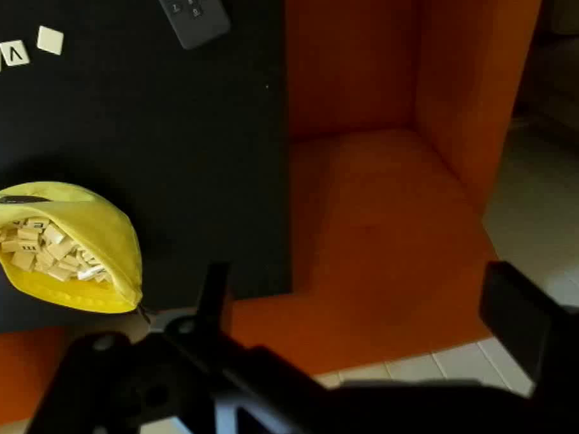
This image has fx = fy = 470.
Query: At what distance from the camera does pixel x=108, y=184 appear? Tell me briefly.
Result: Along the camera's viewing axis, pixel x=108, y=184 is 47.9 centimetres out.
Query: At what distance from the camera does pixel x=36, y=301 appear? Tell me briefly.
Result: Along the camera's viewing axis, pixel x=36, y=301 is 54.0 centimetres out.
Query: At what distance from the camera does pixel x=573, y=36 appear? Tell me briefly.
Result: Along the camera's viewing axis, pixel x=573, y=36 is 111.1 centimetres out.
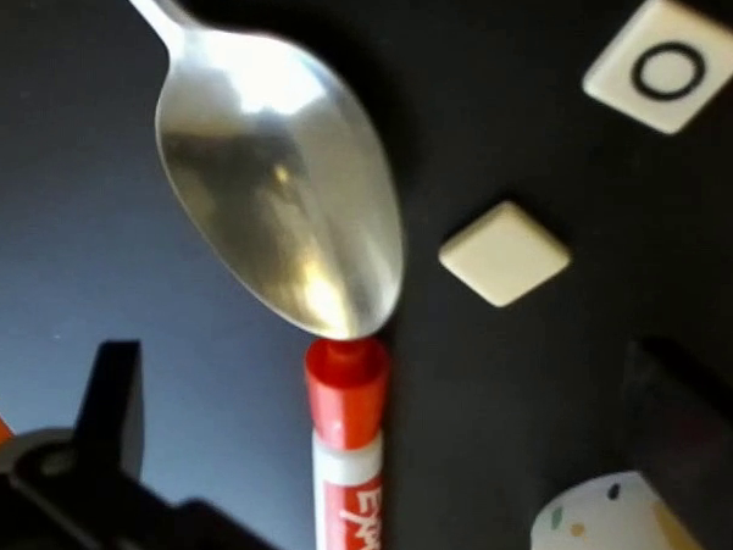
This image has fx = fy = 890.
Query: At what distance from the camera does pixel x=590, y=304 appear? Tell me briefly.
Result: Along the camera's viewing axis, pixel x=590, y=304 is 19.9 centimetres out.
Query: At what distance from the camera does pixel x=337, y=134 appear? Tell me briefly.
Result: Along the camera's viewing axis, pixel x=337, y=134 is 16.1 centimetres out.
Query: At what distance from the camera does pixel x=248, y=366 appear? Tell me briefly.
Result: Along the camera's viewing axis, pixel x=248, y=366 is 22.0 centimetres out.
